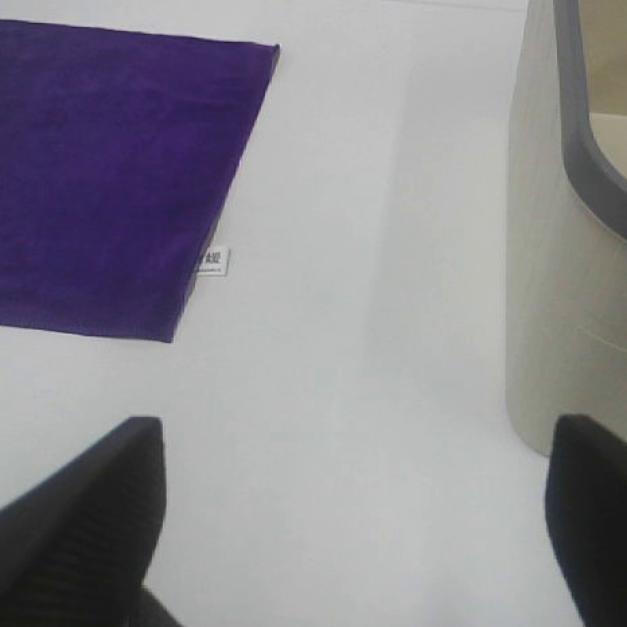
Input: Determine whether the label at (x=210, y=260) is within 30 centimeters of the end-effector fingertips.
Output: no
